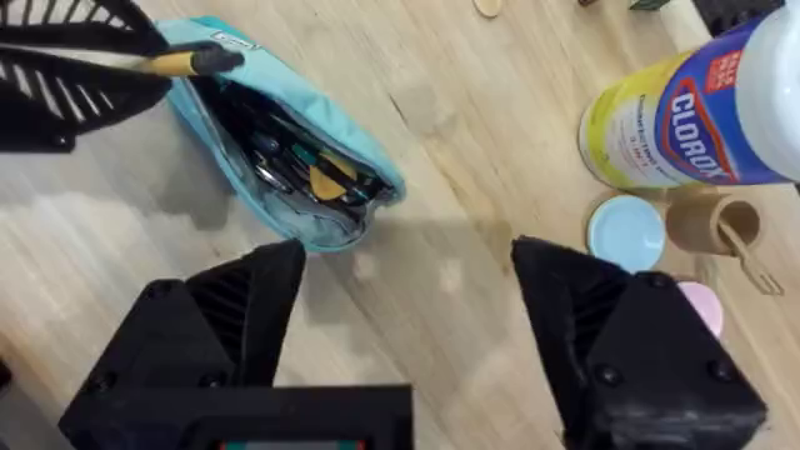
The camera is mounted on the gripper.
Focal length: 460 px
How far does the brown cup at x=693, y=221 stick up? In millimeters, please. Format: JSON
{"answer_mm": 58}
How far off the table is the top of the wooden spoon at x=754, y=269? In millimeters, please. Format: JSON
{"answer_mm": 98}
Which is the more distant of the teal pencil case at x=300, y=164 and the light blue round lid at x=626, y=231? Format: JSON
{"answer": "light blue round lid"}
